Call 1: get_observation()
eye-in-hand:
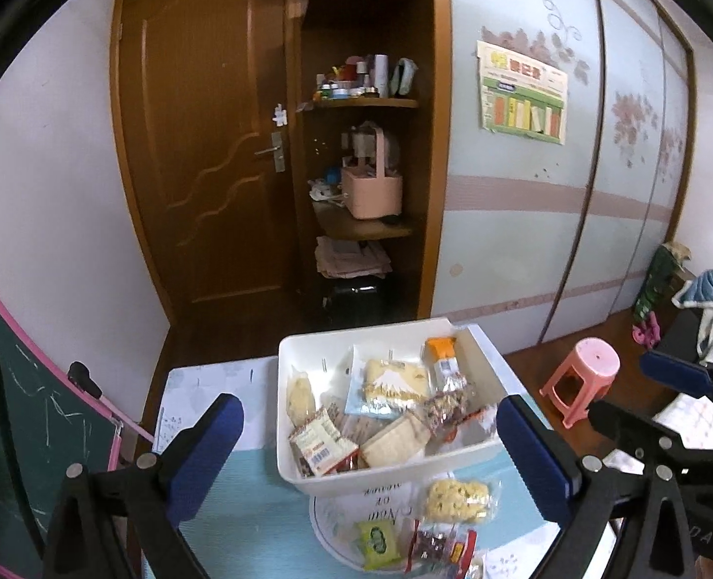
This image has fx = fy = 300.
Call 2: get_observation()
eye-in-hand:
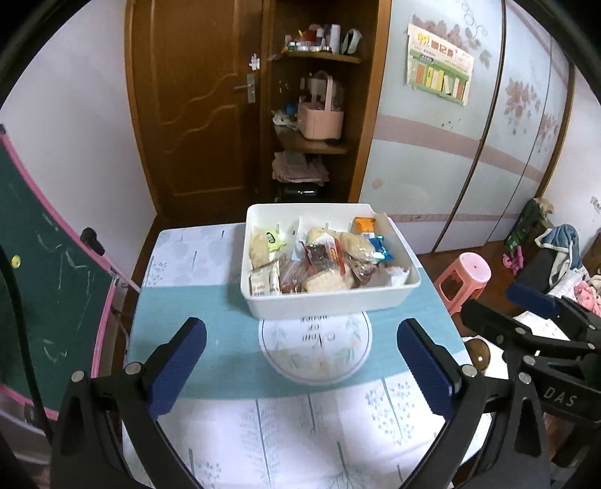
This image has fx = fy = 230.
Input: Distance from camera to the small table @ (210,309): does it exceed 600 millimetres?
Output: No
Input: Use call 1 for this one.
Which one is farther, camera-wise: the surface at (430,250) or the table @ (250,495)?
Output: The surface at (430,250)
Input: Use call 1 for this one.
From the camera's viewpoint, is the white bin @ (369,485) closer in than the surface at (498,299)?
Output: Yes
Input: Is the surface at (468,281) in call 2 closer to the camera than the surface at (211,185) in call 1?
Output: Yes
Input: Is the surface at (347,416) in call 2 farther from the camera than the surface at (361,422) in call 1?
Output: No
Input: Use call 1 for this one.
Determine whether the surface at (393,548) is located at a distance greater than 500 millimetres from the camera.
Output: No
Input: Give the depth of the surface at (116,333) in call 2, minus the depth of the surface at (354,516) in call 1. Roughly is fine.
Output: 554 millimetres
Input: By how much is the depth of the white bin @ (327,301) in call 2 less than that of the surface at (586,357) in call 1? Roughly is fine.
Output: 595 millimetres
